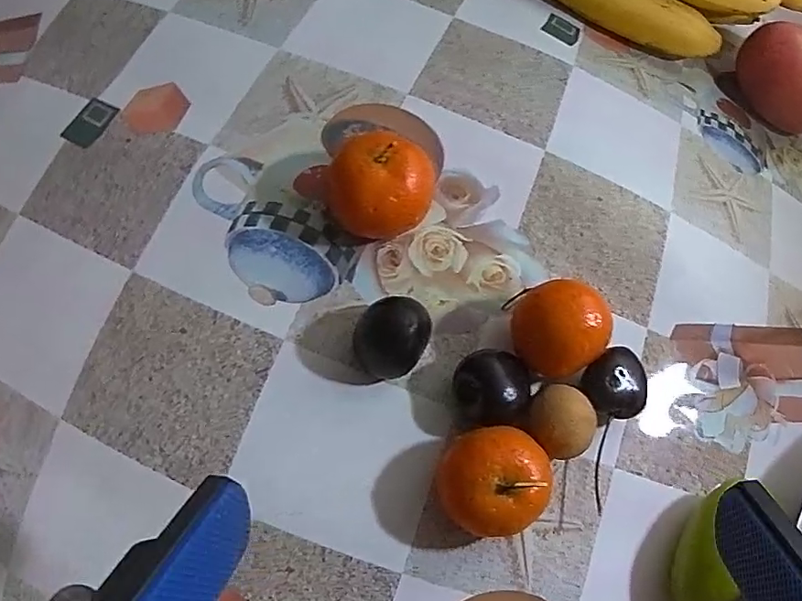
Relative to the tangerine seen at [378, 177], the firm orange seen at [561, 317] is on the right in the image.
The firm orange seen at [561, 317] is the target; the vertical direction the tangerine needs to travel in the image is down.
